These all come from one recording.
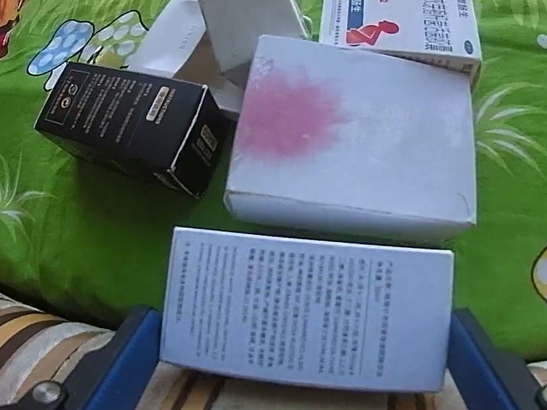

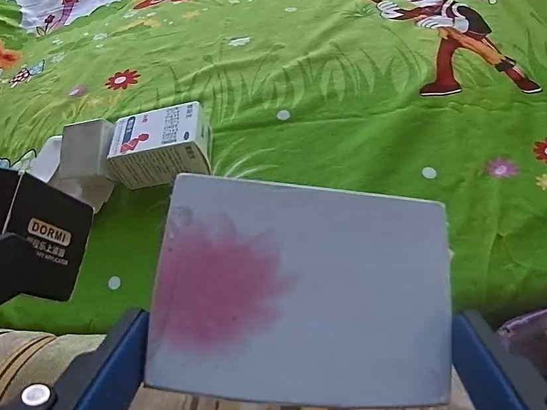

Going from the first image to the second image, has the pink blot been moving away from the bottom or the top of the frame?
the top

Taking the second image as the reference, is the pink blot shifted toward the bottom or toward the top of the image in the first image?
toward the top

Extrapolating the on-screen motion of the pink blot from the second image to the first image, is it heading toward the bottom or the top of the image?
the top

